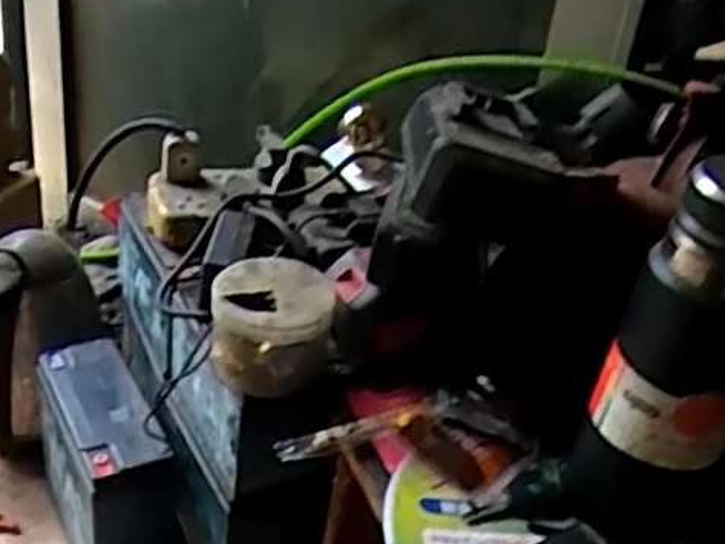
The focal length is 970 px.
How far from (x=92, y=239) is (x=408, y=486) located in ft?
2.54

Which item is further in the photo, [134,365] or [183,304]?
[134,365]

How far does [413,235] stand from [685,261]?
17.7cm

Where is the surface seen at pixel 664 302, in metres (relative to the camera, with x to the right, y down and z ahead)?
(0.165, 0.017, 0.551)

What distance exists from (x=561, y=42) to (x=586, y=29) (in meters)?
0.02

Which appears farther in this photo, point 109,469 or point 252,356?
point 109,469

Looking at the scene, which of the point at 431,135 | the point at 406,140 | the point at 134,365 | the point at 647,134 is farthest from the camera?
the point at 134,365

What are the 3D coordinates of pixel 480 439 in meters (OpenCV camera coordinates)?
(0.078, 0.112, 0.662)

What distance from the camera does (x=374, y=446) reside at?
64.8 centimetres

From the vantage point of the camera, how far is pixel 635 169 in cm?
79.0

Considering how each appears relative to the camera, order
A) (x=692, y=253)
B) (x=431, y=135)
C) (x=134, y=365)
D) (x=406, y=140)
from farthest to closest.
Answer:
(x=134, y=365) > (x=406, y=140) > (x=431, y=135) > (x=692, y=253)

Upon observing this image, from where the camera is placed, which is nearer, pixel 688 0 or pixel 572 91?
pixel 688 0

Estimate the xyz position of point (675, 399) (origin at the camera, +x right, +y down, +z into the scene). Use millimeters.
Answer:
(171, 70, 555)

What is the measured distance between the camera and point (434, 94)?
2.257ft

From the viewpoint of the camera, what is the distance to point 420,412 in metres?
0.67

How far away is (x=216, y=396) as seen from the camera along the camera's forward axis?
0.73m

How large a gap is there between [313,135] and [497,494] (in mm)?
453

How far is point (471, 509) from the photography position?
0.62 metres

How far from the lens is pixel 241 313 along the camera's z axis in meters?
0.65

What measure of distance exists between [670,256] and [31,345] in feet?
2.13

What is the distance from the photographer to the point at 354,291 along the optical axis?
71.1 centimetres

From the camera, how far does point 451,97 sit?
2.232 ft

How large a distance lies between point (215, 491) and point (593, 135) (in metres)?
0.43
